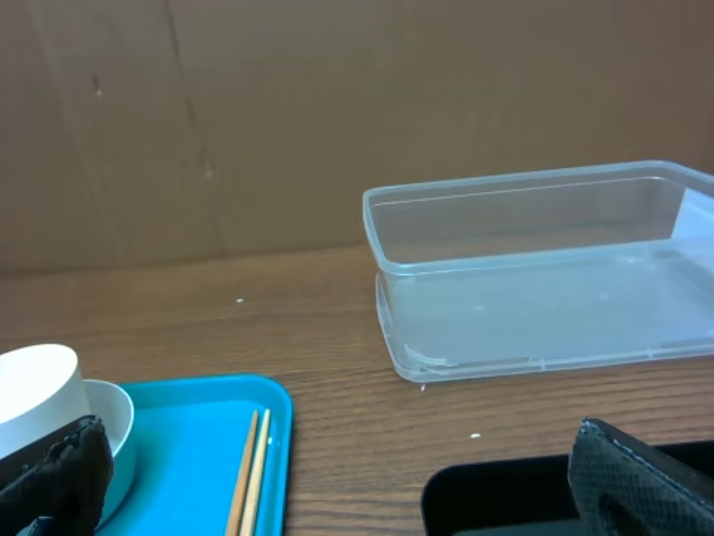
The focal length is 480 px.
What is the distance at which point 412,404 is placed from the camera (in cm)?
36.7

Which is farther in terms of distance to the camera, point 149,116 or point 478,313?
point 149,116

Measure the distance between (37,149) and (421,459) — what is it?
0.57m

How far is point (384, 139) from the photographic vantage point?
58.2cm

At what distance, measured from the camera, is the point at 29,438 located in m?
0.25

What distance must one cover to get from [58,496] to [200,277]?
1.773ft

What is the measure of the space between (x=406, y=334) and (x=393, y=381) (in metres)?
0.04

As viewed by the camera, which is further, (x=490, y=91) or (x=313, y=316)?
(x=490, y=91)

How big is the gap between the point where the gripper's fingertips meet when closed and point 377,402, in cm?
28.5

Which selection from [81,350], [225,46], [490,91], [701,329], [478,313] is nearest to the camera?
[478,313]

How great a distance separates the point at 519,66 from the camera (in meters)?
0.55

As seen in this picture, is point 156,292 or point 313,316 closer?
point 313,316

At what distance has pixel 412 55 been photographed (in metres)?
0.54

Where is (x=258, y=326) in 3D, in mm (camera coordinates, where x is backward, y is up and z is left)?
(-481, -59, 99)

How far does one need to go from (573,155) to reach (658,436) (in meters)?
0.38

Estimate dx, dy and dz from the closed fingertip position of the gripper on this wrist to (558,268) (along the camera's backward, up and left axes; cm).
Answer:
(-25.0, 3.4, -14.6)

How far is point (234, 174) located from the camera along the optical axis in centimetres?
59.4

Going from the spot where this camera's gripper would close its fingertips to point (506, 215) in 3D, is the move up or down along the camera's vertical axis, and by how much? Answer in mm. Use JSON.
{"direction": "up", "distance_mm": 89}

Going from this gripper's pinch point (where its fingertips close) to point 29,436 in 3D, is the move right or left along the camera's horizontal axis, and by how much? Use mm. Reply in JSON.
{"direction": "left", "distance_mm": 171}

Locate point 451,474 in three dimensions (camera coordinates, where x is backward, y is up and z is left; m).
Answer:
(-0.254, -0.108, -0.049)

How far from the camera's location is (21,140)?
1.848ft

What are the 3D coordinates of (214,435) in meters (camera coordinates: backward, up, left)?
(-0.348, -0.122, 0.104)

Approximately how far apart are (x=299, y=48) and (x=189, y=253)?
0.30 m

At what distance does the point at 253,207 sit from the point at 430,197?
24.2 cm

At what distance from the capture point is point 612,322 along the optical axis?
1.252 ft

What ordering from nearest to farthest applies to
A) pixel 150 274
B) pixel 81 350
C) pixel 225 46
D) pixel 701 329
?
1. pixel 701 329
2. pixel 81 350
3. pixel 225 46
4. pixel 150 274

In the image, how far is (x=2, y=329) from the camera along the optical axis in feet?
1.70
